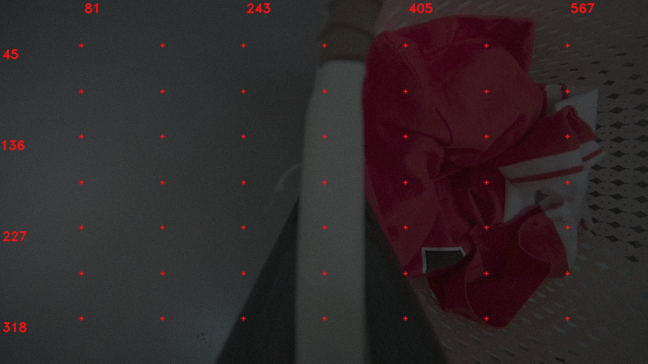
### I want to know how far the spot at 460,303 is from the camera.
17.0 centimetres

